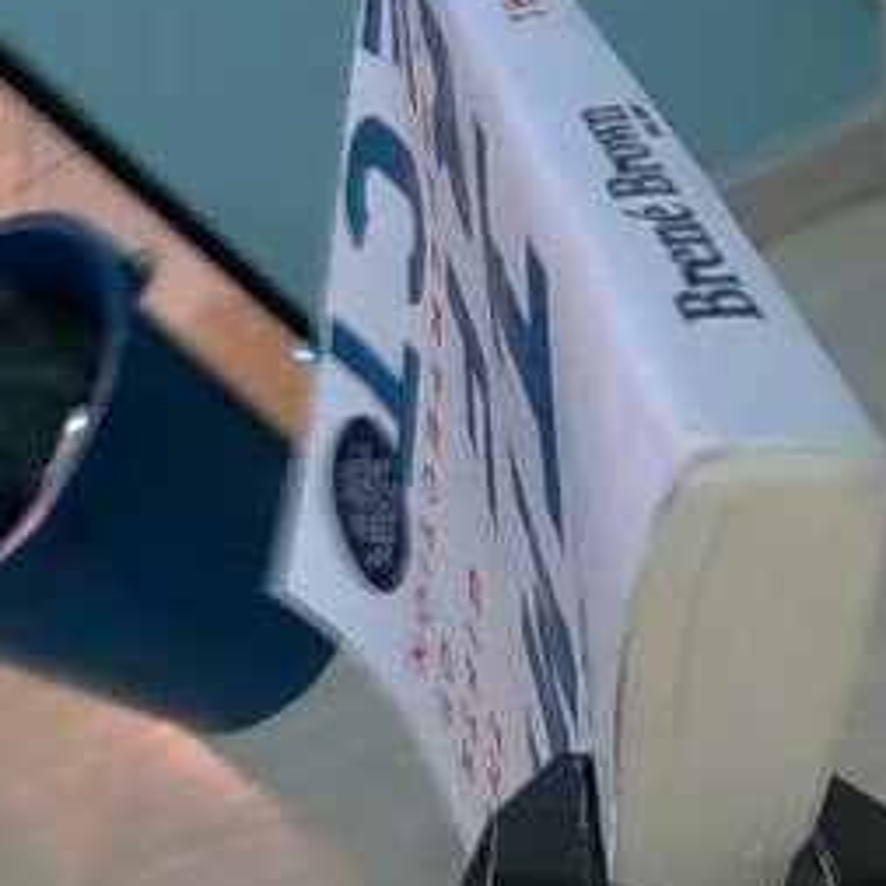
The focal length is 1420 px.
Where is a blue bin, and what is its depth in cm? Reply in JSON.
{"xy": [120, 590], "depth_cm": 89.4}
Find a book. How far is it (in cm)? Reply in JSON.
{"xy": [541, 309], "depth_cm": 10.5}
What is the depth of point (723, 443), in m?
0.07
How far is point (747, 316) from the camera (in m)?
0.08
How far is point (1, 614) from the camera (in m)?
0.86
